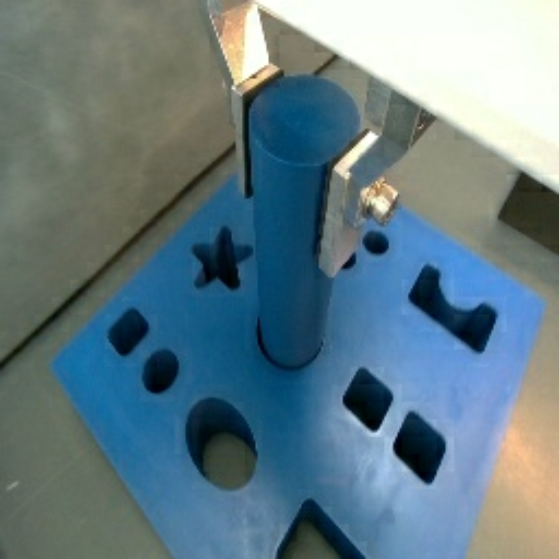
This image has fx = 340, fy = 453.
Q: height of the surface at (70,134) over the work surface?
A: It's 7 centimetres up.
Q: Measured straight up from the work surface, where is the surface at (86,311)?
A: It's 0 centimetres up.
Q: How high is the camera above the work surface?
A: It's 24 centimetres up.
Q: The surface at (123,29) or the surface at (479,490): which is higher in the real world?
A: The surface at (123,29) is higher.
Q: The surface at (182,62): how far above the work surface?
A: It's 7 centimetres up.
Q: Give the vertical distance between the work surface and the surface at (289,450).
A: It's 5 centimetres up.
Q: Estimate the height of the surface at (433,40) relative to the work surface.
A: Its height is 20 centimetres.
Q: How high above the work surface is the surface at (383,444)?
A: It's 5 centimetres up.
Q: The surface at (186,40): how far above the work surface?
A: Its height is 7 centimetres.
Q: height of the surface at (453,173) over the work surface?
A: It's 0 centimetres up.
